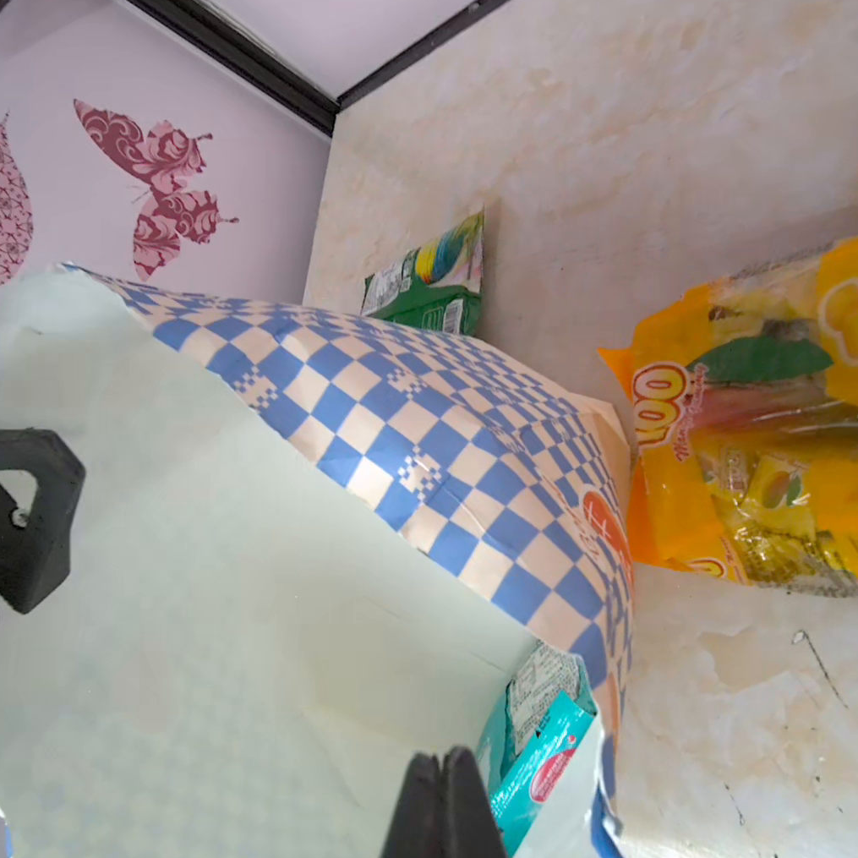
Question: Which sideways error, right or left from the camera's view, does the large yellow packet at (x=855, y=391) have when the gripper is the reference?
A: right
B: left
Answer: A

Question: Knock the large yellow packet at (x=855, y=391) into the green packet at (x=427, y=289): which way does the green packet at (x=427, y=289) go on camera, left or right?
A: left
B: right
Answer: A

